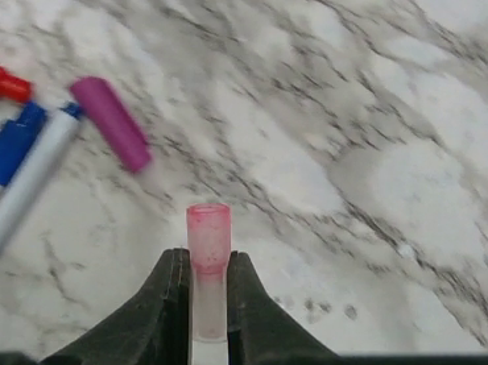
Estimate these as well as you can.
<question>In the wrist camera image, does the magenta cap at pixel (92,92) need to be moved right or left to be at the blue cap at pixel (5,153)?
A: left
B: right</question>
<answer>A</answer>
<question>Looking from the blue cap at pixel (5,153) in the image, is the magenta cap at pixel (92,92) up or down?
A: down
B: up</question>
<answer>B</answer>
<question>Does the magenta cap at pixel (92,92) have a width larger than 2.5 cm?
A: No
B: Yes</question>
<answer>A</answer>
